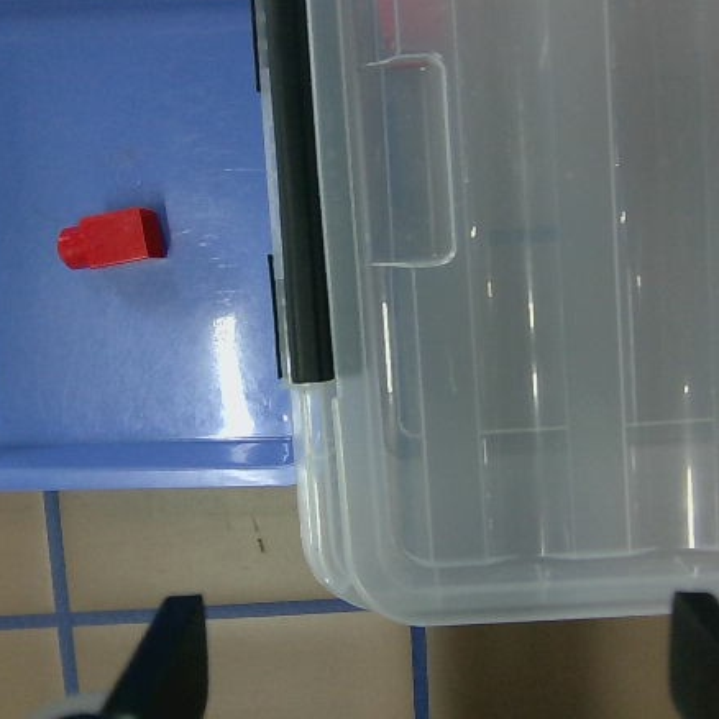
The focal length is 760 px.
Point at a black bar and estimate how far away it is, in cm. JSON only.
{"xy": [307, 317], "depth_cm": 31.1}
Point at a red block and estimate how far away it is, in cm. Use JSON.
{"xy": [125, 235], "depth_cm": 45.6}
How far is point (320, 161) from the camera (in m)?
0.309
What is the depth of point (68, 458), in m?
0.486
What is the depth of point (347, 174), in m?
0.313
